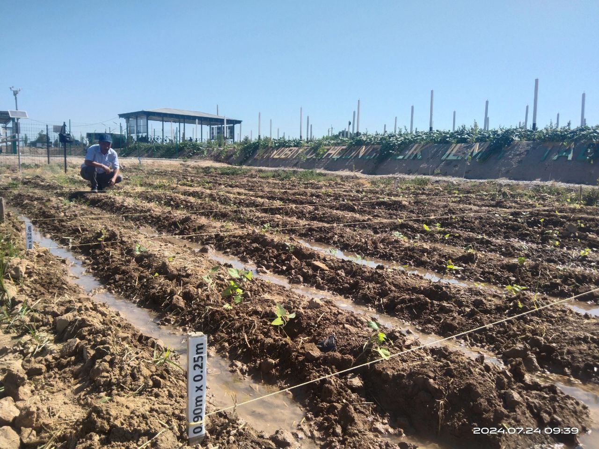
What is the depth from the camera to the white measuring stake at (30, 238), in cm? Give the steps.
Opposite edges: (28, 222), (29, 249)
True size across the line of sight ≈ 35.2 cm
Size in the image = √((29 − 28)² + (249 − 222)²) = 27 px
Focal length ≈ 410 px
Depth = focal length × true size ÷ size in the image = 410 × 35.2 ÷ 27 = 534.5 cm
